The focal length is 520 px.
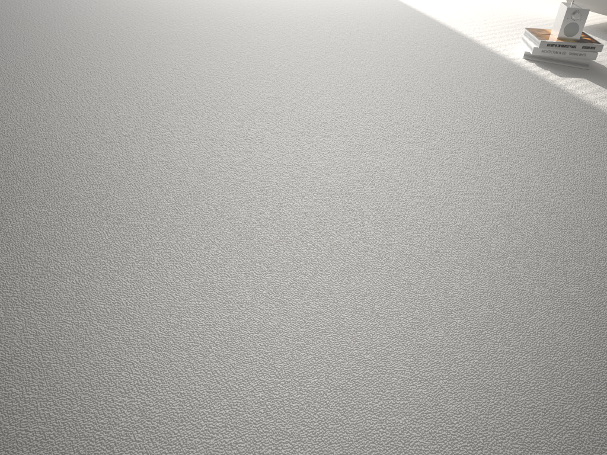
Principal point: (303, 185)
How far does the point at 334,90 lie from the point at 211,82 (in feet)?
1.39

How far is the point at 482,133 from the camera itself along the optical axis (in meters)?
1.61

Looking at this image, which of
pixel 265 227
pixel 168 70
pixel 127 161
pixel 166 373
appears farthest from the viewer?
pixel 168 70

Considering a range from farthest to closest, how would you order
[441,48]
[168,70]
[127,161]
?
[441,48] → [168,70] → [127,161]

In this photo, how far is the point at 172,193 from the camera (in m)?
1.23

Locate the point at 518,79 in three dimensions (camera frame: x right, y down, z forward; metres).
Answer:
(0.83, -0.41, 2.03)

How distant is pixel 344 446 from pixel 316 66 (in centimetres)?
152

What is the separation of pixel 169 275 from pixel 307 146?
0.61 metres

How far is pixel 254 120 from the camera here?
5.17 feet

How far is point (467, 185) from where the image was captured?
1340 mm

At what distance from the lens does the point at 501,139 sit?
1.58 metres

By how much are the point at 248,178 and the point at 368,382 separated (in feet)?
2.06

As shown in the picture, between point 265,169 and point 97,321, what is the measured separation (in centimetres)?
59

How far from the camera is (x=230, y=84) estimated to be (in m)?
1.80

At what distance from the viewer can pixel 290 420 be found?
0.76m

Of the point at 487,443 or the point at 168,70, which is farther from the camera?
the point at 168,70

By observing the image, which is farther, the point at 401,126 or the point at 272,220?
the point at 401,126

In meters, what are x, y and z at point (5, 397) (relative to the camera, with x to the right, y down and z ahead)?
(-0.43, 0.31, 0.76)

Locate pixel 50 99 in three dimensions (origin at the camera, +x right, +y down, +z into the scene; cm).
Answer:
(-78, -27, 161)

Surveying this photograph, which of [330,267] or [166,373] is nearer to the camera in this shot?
[166,373]

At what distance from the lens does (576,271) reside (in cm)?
108

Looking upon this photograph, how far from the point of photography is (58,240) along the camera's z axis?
3.48ft

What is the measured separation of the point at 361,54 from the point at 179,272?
143 centimetres
